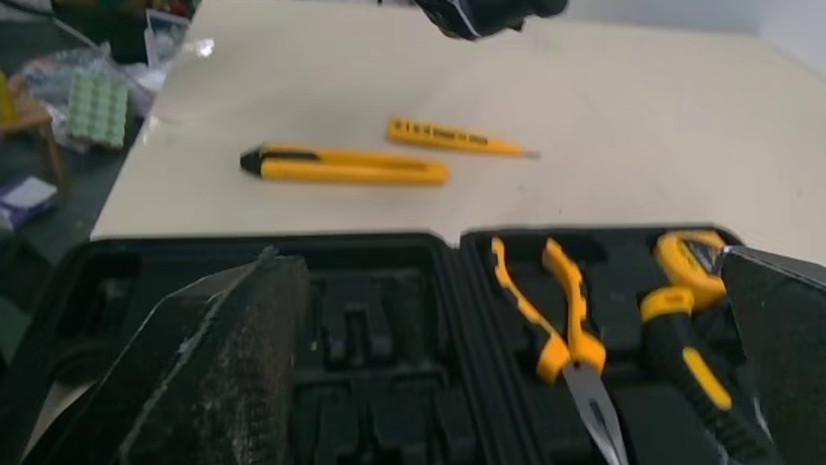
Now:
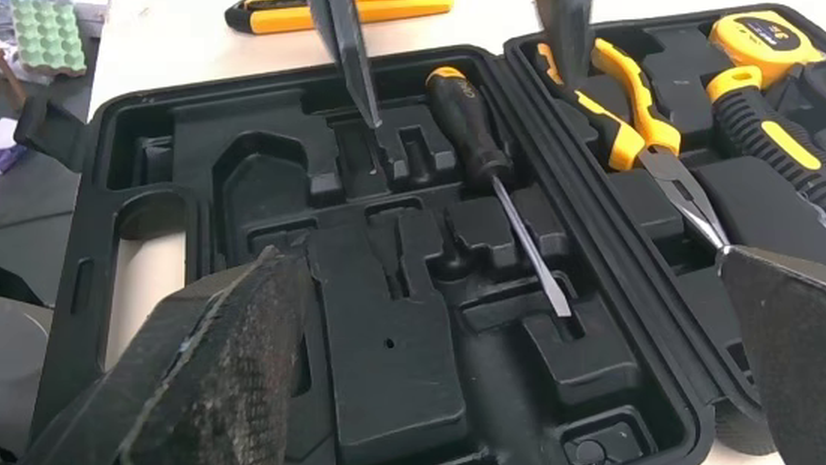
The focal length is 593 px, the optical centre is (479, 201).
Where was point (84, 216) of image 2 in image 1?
[24, 362]
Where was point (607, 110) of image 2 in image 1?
[543, 316]
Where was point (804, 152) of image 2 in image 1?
[718, 387]
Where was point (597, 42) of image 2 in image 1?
[548, 244]
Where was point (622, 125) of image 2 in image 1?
[552, 335]
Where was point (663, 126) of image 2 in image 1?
[591, 342]
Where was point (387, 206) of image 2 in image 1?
[320, 384]
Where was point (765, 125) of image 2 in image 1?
[686, 353]
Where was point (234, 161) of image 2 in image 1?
hidden
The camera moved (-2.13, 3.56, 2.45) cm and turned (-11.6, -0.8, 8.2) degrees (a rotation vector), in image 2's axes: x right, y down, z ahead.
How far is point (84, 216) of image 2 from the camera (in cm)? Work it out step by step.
In image 1: (24, 362)
Lens distortion: small
Without the rotation = (24, 362) rotated by (11.6, 0.8, -8.2) degrees = (74, 296)
Shift in y = 296 - 216 = 80 px
Pixels from centre = 296 - 201 = 95 px
Depth = (focal length * move down - pixels from centre * move ahead) / shift = (593 * 3.56 - 95 * 2.45) / 80 = (2111.08 - 232.75) / 80 = 1878.33 / 80 = 23.5 cm
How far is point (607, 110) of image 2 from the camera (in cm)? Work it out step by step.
In image 1: (543, 316)
Lens distortion: small
Without the rotation = (543, 316) rotated by (11.6, 0.8, -8.2) degrees = (557, 184)
Shift in y = 184 - 110 = 74 px
Pixels from centre = 184 - 201 = -17 px
Depth = (focal length * move down - pixels from centre * move ahead) / shift = (593 * 3.56 - (-17) * 2.45) / 74 = (2111.08 - (-41.65)) / 74 = 2152.73 / 74 = 29.1 cm
